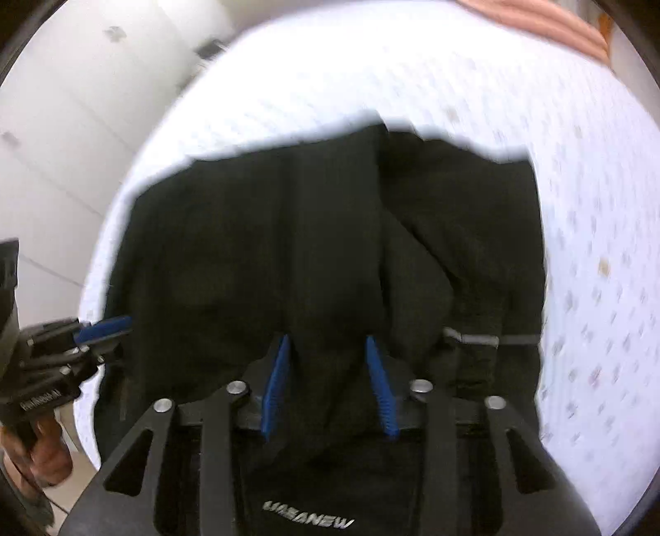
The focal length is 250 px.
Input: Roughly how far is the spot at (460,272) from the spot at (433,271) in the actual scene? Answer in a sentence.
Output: The distance is about 1.0 inches.
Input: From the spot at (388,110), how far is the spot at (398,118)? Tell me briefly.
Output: Straight line: 1.0 inches.
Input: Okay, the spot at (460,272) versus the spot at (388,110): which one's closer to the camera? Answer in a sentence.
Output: The nearer one is the spot at (460,272).
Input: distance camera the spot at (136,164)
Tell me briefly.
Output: 20.4 inches, roughly.
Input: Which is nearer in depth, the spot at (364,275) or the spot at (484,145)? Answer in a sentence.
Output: It's the spot at (364,275).
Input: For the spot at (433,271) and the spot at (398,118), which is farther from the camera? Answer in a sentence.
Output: The more distant is the spot at (398,118).
